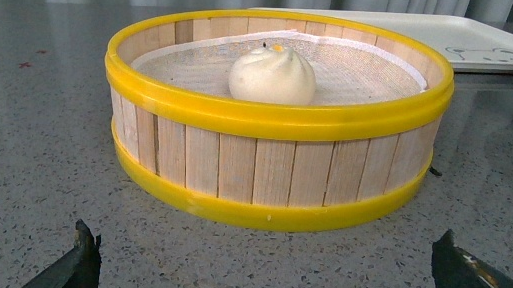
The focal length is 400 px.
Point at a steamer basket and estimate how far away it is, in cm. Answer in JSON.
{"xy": [239, 163], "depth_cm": 18.5}
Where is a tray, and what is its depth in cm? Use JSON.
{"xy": [465, 39], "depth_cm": 60.5}
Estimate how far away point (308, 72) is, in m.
0.259
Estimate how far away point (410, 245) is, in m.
0.199
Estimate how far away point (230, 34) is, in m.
0.356
